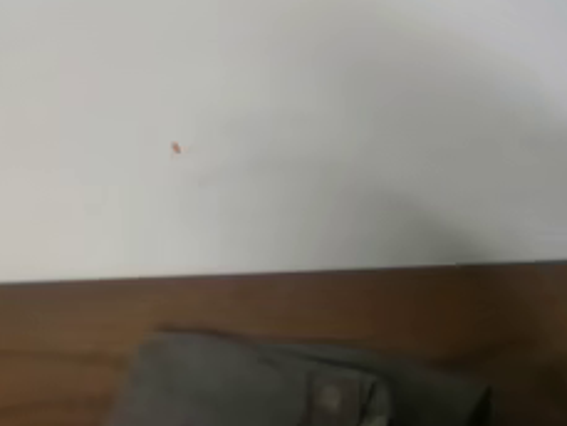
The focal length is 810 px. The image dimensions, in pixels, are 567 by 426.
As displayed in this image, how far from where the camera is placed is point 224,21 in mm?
498

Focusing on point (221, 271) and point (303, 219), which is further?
point (221, 271)

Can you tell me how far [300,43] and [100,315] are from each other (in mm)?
347

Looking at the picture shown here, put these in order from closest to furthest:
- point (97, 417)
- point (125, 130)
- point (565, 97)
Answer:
point (565, 97) < point (125, 130) < point (97, 417)

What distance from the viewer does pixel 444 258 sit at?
669 mm

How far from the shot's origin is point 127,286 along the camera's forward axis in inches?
29.17

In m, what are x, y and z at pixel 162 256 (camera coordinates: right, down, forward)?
(-0.109, 0.039, 0.711)

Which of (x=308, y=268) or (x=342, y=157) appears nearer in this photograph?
(x=342, y=157)

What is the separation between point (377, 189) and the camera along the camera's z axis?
1.998 feet

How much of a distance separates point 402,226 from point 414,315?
7.3 centimetres

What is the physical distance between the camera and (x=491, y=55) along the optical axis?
49.8cm

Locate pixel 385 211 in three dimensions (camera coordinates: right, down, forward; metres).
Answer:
(0.077, -0.001, 0.630)

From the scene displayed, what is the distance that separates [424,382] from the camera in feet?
1.949

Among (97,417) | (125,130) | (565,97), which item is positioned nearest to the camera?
(565,97)

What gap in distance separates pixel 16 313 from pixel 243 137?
0.322 meters

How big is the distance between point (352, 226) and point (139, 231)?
0.595ft

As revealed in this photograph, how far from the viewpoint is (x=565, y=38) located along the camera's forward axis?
48.3cm

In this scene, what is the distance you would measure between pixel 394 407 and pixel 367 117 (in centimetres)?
20.6

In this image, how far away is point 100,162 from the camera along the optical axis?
61.6cm

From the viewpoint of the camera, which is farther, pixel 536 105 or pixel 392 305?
pixel 392 305

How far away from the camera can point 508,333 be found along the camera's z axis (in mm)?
625

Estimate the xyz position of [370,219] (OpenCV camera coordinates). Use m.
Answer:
(0.066, 0.005, 0.638)

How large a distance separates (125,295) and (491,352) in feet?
1.069
